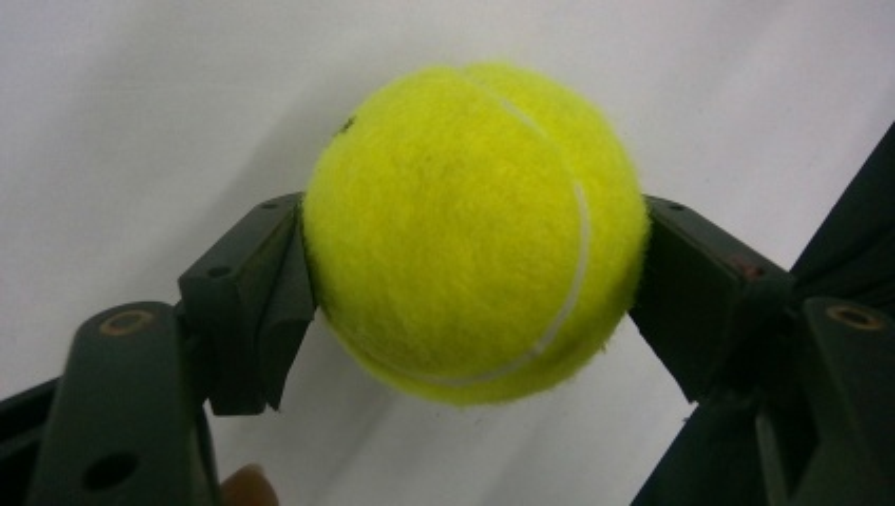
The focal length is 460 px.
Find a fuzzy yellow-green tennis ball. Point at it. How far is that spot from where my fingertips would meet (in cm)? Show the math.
Where the fingertips would meet: pixel (468, 233), depth ≈ 10.8 cm
Fuzzy yellow-green tennis ball: pixel (475, 224), depth ≈ 6.0 cm
Forward = object depth - fingertip depth = 6.0 - 10.8 = -4.8 cm
Right of the fingertips ≈ -0.1 cm
Down from the fingertips ≈ 0.1 cm
Distance = √(forward² + right² + down²) = √((-4.8)² + (-0.1)² + 0.1²) = 4.8 cm
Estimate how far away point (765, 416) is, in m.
0.072
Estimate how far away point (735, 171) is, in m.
0.153
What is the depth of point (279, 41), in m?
0.110
